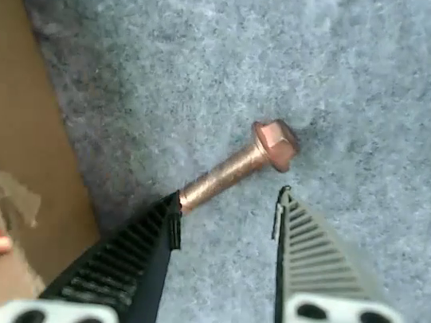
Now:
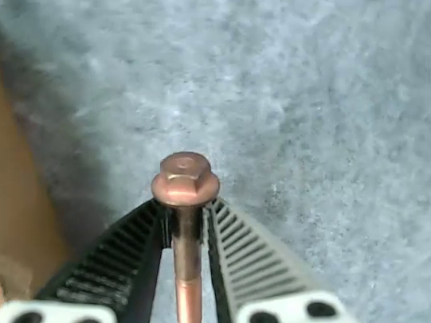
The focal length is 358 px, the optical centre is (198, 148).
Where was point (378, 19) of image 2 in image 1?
out of view
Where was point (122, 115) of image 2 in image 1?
[148, 21]
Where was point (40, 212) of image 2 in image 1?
[57, 134]
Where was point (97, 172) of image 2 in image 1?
[120, 95]
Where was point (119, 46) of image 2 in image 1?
out of view
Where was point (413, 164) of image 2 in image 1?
out of view
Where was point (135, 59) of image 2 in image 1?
out of view
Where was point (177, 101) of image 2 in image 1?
out of view
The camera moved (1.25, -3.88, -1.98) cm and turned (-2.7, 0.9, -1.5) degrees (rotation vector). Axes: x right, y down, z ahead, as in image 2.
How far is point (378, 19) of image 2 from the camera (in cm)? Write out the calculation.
Match in image 1: out of view, so can't triangulate
Estimated depth ≈ 12.6 cm
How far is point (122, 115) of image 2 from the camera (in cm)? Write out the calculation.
Match in image 1: (148, 21)
Lens distortion: small
With the camera's turn undone = (148, 21) rotated by (2.7, -0.9, 1.5) degrees = (145, 0)
Disparity in y = 0 - 115 = -115 px
Pixels from centre = 0 - 148 = -148 px
Depth = (focal length × move down - pixels from centre × move ahead) / disparity = (358 × (-3.88) - (-148) × (-1.98)) / (-115) = (-1389.04 - 293.04) / (-115) = -1682.08 / (-115) = 14.6 cm
